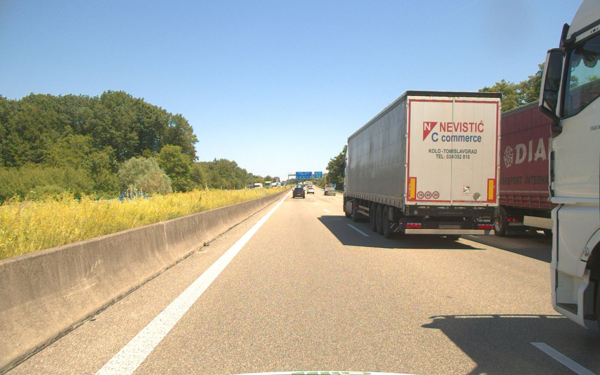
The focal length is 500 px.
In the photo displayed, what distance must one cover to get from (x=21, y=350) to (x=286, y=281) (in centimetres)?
489

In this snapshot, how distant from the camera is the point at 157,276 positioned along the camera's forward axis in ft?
28.6

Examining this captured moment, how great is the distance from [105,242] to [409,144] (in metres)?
7.88

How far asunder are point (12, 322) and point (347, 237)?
13.5 metres

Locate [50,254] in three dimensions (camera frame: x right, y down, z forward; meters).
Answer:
(-2.93, 0.77, 5.82)

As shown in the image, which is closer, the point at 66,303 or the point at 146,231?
the point at 66,303

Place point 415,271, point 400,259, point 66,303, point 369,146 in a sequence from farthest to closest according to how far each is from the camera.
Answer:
point 369,146, point 400,259, point 415,271, point 66,303

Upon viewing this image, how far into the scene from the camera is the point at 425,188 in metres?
12.1

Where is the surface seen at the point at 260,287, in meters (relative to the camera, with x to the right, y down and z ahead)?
(-0.73, 1.59, 8.22)

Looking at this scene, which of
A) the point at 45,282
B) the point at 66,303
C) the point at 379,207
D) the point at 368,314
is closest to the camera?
the point at 45,282

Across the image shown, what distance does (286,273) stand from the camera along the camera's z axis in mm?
9553

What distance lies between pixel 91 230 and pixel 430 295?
521 cm

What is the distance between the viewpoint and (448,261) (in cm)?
1142

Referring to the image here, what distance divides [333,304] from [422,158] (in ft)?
19.8

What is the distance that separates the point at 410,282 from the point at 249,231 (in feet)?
36.8

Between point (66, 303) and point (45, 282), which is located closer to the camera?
point (45, 282)

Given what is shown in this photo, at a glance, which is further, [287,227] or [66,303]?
[287,227]

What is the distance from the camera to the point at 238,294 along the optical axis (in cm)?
765

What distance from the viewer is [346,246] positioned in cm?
1447

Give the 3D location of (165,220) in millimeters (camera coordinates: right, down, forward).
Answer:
(-2998, 742, 10838)

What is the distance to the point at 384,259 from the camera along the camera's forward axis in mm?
11713

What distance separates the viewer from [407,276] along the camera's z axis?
30.9ft

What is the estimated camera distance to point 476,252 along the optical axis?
1315 centimetres
